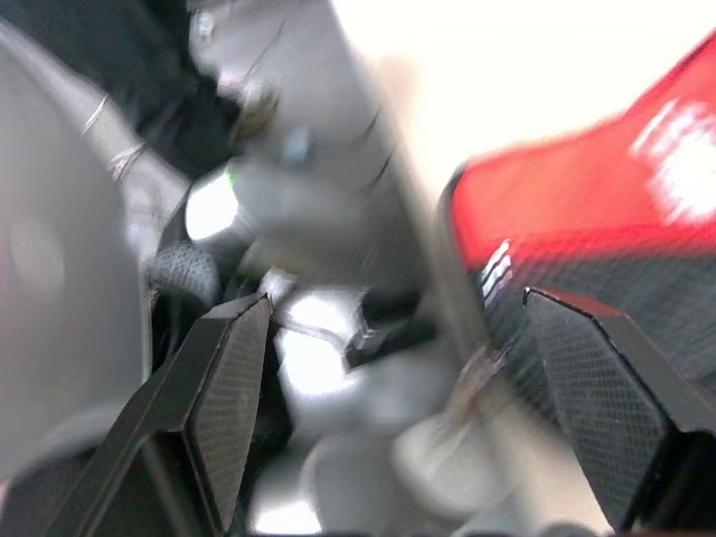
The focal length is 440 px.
As seen in the photo, which lies farther from the camera: the spot at (566,332) or the spot at (208,401)? -> It's the spot at (566,332).
Estimate the distance between the camera and the spot at (168,412). -> It's about 62 mm away.
Find how much deeper the spot at (254,271) is than the spot at (228,319) in this image. -> My estimate is 312 mm.
Roughly how far is the spot at (256,329) from the spot at (228,319) in the actual scene? -> Around 15 mm.
Could you check which is nearer to the camera, the spot at (354,219) or the spot at (256,329)? -> The closer one is the spot at (256,329).
Straight-line distance, the spot at (566,332) to the spot at (168,412)? -> Around 74 mm, point to point.
